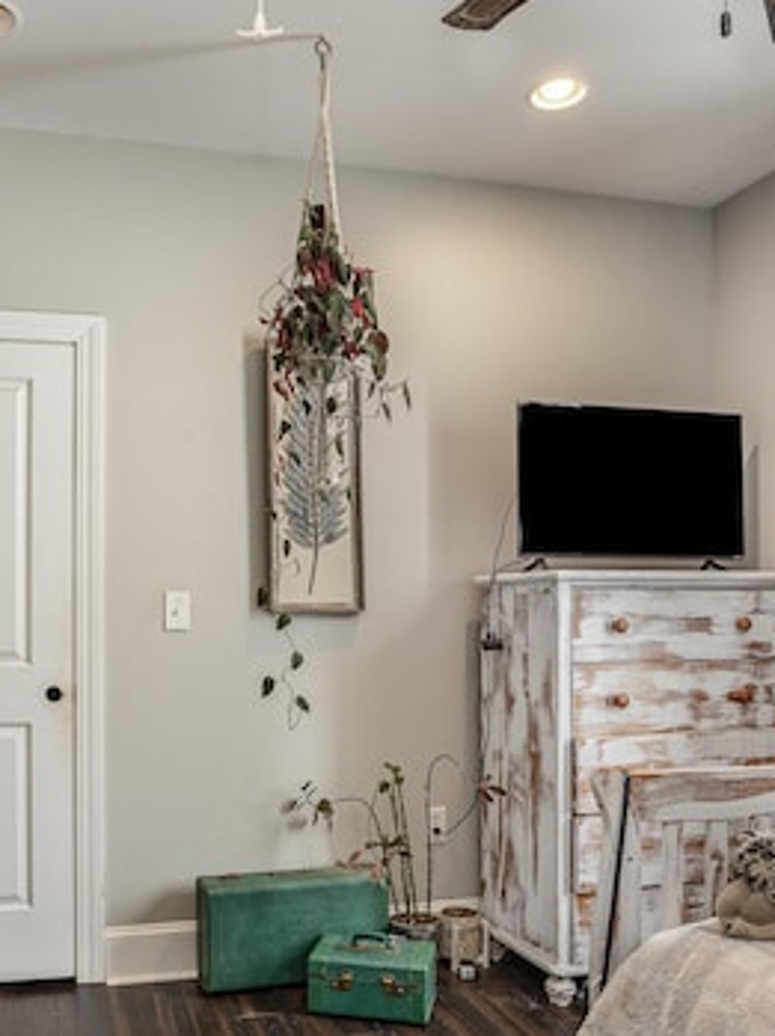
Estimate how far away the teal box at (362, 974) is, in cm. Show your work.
Endpoints: (304, 979), (437, 979)
Real size ≈ 36.8 cm
Size in pixels = 437 - 304 = 133 px
Focal length ≈ 930 px
Distance = focal length × real size / size in pixels = 930 × 36.8 / 133 = 257.3 cm
